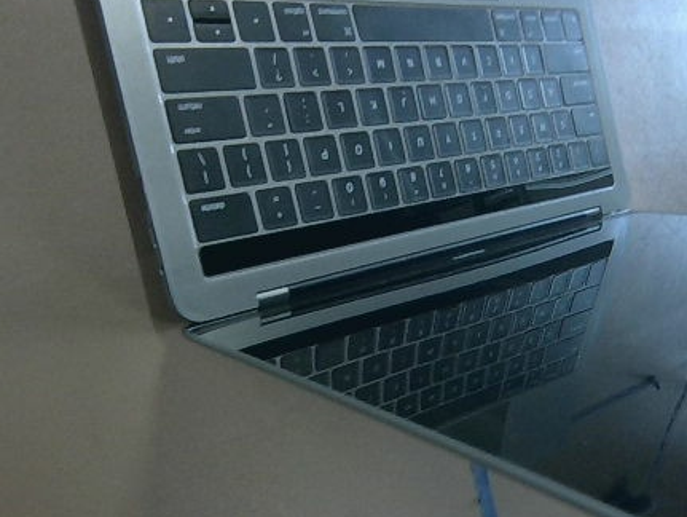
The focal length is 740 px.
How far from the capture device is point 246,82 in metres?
0.30

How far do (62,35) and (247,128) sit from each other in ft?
0.23

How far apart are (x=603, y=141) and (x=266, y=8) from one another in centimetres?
23.0

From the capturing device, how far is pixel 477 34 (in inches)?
15.02

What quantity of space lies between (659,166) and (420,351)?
11.81 inches

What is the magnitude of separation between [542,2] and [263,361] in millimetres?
274

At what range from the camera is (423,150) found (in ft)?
1.15

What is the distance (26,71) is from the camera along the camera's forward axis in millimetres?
263

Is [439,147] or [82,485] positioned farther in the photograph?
[439,147]

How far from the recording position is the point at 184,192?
0.28 metres

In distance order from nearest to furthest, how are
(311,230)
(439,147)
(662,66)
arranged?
(311,230) < (439,147) < (662,66)

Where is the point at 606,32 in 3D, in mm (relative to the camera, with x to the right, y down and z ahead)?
(164, -140, 462)

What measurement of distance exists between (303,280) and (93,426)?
97mm

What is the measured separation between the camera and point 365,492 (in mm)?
327

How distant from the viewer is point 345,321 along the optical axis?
303 millimetres

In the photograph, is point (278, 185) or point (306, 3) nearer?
point (278, 185)

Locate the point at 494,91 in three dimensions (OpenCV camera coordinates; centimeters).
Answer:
(7.8, -8.6, 38.4)

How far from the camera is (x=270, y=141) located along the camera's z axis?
0.30 m

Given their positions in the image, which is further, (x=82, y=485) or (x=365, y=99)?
(x=365, y=99)

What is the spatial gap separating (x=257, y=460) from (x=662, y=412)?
6.39 inches

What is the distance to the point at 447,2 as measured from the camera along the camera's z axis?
0.37 metres

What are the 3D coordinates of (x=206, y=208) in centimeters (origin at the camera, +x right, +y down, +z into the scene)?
(-5.1, -1.9, 28.3)

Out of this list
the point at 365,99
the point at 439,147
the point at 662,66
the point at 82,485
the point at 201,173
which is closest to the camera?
the point at 82,485
